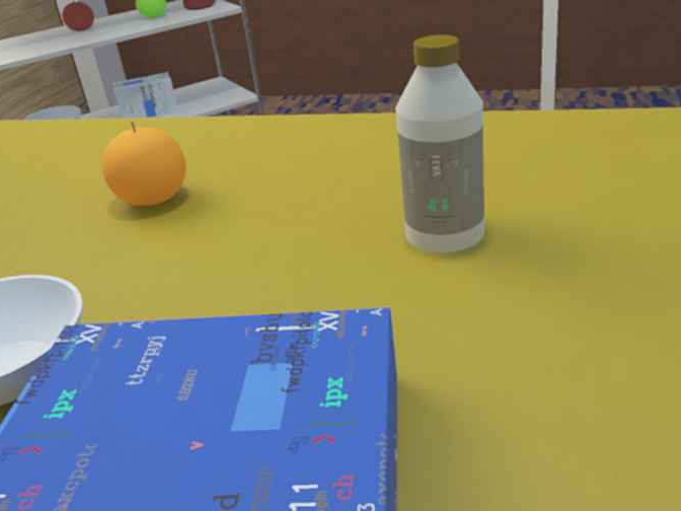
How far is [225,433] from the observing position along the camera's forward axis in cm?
33.1

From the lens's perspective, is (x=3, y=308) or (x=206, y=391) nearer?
(x=206, y=391)

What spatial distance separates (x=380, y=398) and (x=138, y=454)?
111 mm

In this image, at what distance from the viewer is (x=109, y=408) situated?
35.5 centimetres

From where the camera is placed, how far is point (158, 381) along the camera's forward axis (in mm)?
368

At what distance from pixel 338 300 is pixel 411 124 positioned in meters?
0.130

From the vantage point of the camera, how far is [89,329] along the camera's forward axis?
0.415 metres

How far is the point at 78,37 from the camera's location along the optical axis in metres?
1.594

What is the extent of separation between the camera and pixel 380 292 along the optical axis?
0.503 meters

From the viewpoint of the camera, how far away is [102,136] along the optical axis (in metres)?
0.834

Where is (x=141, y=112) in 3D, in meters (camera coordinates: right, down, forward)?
(-0.468, -0.338, 1.723)

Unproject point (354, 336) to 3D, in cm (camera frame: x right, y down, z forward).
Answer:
(0.7, 4.2, 38.0)

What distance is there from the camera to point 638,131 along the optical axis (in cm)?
68.0

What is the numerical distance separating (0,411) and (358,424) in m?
0.244

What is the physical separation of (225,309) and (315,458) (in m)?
0.214
